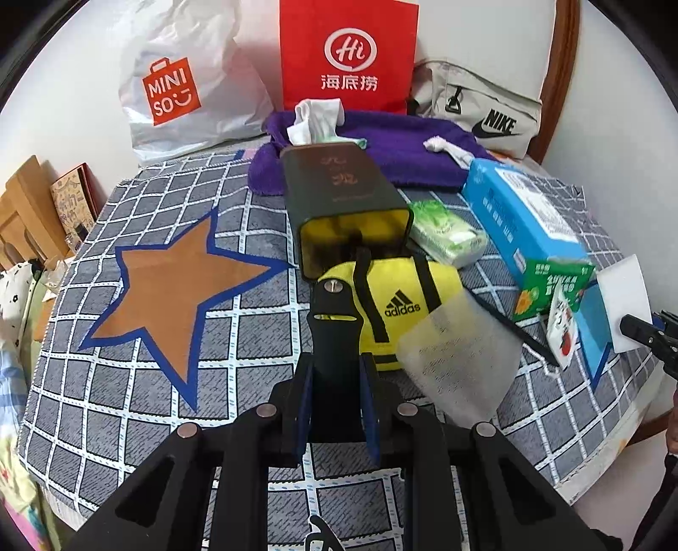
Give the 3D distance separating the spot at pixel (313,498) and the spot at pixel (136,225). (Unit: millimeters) 325 mm
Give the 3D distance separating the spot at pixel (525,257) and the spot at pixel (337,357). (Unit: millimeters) 199 mm
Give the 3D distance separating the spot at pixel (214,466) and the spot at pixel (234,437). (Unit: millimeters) 16 mm
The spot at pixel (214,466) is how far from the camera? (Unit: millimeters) 62 mm
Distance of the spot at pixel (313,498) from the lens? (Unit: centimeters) 11.1 cm
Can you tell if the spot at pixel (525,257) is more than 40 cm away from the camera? no
